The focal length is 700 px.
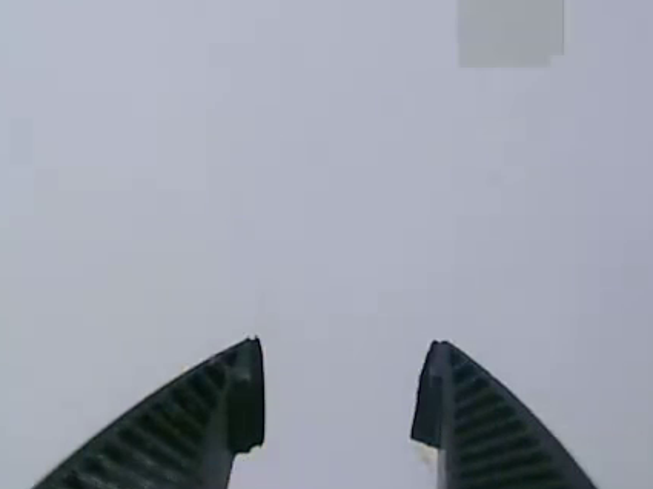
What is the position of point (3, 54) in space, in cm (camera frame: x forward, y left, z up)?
(42.8, 20.3, 12.0)

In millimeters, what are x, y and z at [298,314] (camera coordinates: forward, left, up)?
(445, 18, -44)

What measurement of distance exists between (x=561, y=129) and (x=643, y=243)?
7.5 cm

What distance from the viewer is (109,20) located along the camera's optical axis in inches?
16.16

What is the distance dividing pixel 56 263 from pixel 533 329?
0.31 m

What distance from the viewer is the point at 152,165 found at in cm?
43.6

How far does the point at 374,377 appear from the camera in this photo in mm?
444

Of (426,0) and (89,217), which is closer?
(426,0)

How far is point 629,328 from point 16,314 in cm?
40.0

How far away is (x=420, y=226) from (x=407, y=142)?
0.166 ft

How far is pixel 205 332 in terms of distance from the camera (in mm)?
463

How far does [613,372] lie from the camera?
40.5 cm

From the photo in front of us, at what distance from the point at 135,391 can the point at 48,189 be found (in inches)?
5.94

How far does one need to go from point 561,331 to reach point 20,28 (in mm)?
372

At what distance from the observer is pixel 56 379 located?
501mm

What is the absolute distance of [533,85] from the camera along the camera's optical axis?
37.0 cm

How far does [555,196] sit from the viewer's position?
38.5 cm

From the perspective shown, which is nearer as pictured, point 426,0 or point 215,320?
point 426,0

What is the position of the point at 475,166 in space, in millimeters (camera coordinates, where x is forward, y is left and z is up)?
(391, -83, 43)

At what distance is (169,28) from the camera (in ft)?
1.33
